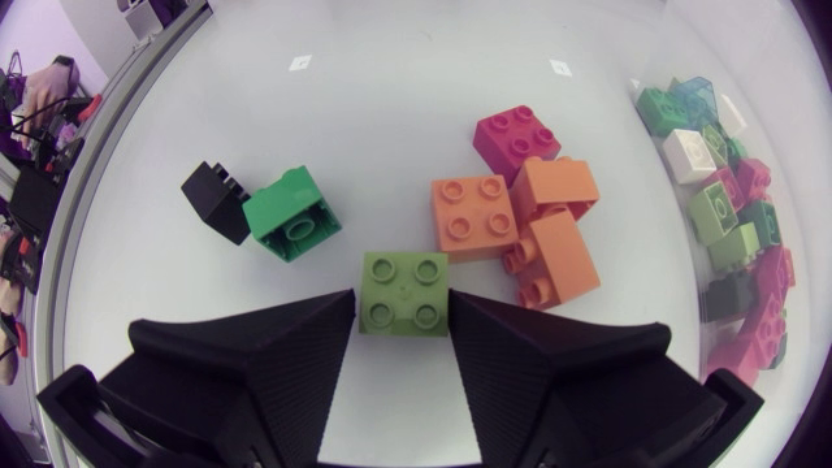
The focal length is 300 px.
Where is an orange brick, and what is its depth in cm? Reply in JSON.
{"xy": [469, 200], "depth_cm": 11.7}
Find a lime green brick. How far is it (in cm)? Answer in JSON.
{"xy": [406, 274], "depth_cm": 12.9}
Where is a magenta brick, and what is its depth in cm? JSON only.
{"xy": [512, 137], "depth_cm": 13.0}
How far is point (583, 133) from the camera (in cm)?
15.3
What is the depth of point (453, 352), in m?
0.111
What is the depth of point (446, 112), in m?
0.163
